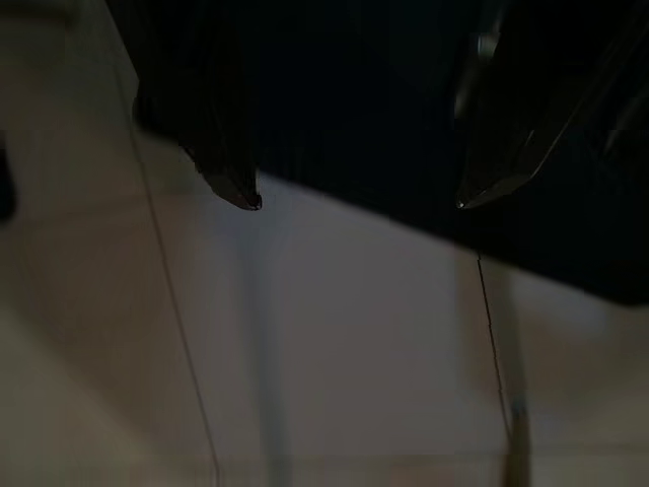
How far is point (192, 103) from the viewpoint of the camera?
72mm

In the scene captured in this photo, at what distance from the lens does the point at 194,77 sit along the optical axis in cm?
6.8

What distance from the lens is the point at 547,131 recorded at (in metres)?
0.074

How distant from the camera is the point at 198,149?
81mm
